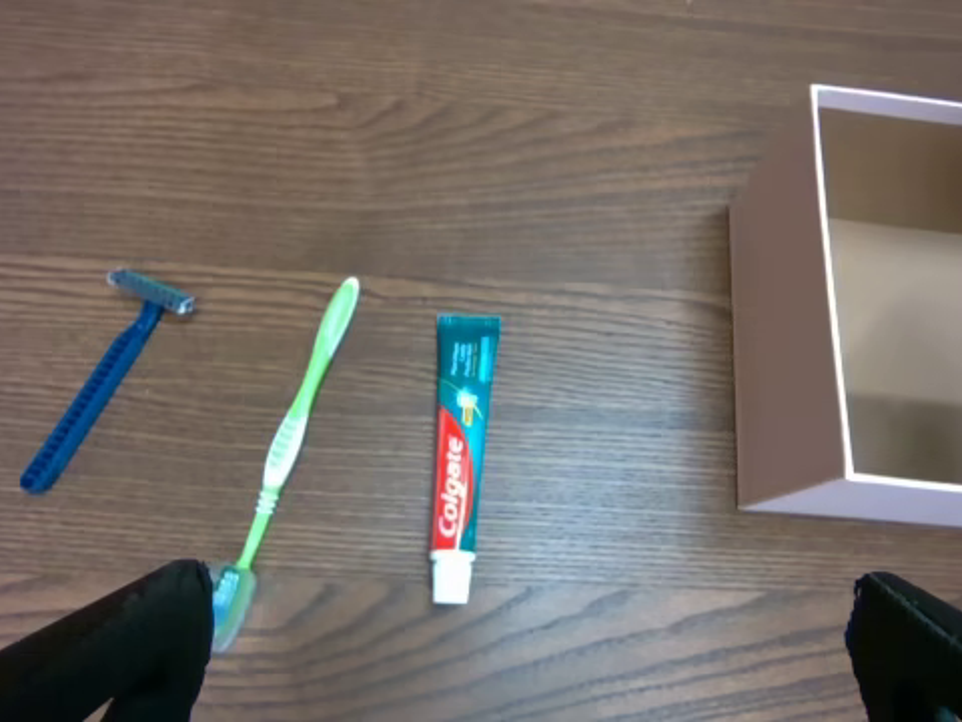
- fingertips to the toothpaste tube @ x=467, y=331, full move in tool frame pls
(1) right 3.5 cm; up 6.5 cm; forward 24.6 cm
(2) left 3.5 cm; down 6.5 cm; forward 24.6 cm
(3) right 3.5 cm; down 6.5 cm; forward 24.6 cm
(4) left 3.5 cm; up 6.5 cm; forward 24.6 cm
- 2
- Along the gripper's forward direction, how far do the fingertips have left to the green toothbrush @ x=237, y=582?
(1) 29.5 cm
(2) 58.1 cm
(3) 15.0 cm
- 3
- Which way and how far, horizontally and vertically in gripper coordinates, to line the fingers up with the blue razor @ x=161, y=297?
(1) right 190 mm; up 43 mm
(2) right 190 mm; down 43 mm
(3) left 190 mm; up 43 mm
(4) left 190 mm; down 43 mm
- 4
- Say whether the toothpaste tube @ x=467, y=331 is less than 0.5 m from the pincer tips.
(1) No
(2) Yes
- 2
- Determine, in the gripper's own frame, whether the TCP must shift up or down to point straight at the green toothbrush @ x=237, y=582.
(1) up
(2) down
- 2
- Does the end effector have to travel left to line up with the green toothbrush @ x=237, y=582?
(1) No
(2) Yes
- 2
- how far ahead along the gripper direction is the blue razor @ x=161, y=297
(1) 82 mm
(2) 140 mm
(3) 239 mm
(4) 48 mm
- 3
